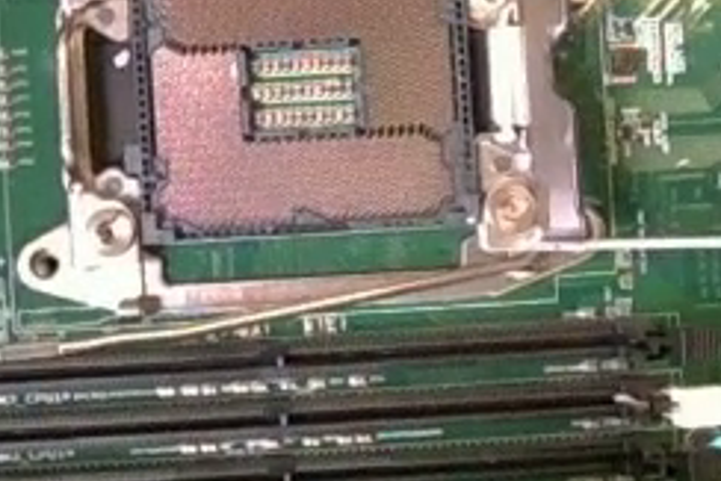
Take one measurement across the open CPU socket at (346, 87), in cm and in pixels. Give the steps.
Actual size ≈ 8.6 cm
Edges: (64, 107), (551, 74)
Size in the image = √((551 - 64)² + (107 - 74)²) = 488 px
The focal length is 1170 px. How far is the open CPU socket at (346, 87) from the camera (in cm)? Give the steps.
Distance from the camera = focal length × actual size / size in the image = 1170 × 8.6 / 488 = 20.6 cm
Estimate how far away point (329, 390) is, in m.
0.208
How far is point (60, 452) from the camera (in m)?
0.208
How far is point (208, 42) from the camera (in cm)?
20.8
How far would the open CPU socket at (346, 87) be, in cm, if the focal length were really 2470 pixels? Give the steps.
Distance from the camera = focal length × actual size / size in the image = 2470 × 8.6 / 488 = 43.5 cm
